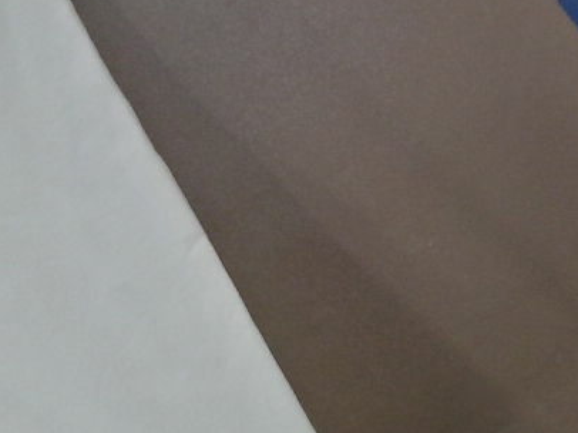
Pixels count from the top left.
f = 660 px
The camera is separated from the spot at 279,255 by 0.221 meters.
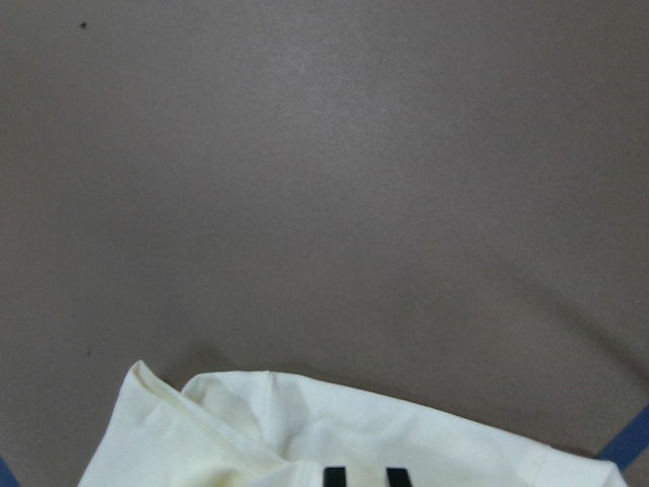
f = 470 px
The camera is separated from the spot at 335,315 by 0.207 meters.
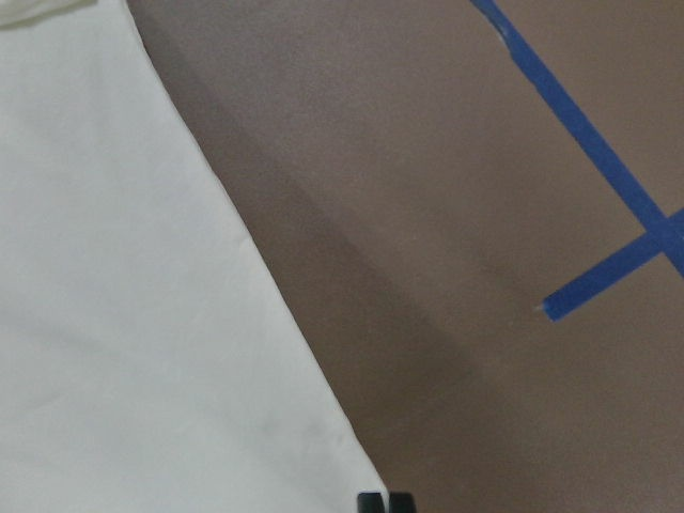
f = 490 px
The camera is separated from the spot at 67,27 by 0.250 meters.
